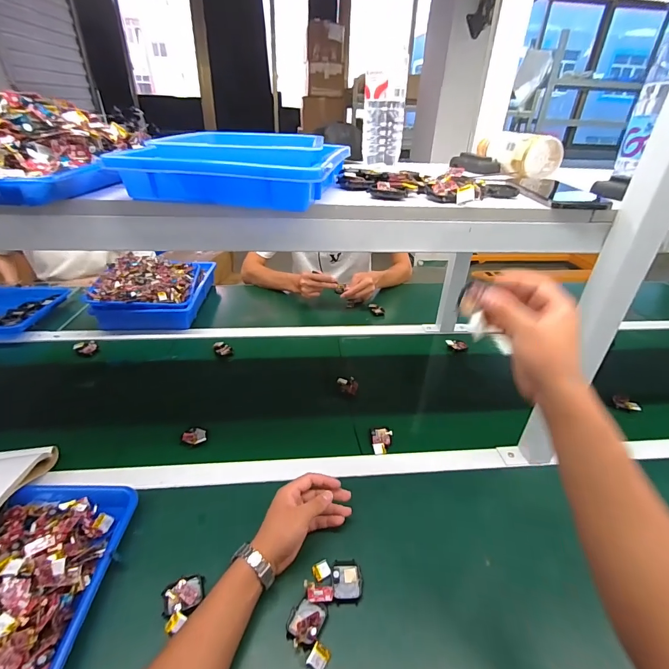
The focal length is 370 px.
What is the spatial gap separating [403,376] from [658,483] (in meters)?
0.60

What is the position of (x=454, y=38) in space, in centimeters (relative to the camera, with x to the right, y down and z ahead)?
(70.4, -174.3, 216.7)

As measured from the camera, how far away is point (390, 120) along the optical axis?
61.9 cm

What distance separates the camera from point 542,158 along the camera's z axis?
594 mm

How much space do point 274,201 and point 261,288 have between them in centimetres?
84.0

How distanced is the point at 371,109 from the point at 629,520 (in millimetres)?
656

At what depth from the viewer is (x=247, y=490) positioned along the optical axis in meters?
0.55

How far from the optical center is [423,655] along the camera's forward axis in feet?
1.39

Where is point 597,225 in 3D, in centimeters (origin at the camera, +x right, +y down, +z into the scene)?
(32.4, -13.4, 45.5)

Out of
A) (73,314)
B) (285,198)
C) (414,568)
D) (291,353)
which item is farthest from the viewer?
(73,314)

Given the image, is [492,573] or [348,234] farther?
[492,573]

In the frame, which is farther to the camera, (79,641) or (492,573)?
(492,573)

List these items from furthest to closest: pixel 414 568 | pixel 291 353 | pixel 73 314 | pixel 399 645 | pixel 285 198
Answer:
1. pixel 73 314
2. pixel 291 353
3. pixel 414 568
4. pixel 399 645
5. pixel 285 198

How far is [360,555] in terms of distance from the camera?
480 mm

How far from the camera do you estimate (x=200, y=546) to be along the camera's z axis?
49.9cm

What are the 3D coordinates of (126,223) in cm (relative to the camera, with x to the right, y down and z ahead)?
(-23.6, -12.5, 41.8)

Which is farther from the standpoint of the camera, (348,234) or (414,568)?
(414,568)

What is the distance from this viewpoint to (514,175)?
0.63m

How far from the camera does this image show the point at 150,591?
451mm

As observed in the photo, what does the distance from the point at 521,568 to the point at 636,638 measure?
0.22 meters

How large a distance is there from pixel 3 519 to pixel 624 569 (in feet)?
2.24

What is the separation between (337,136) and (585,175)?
1.898ft

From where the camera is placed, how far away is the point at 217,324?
110.5cm
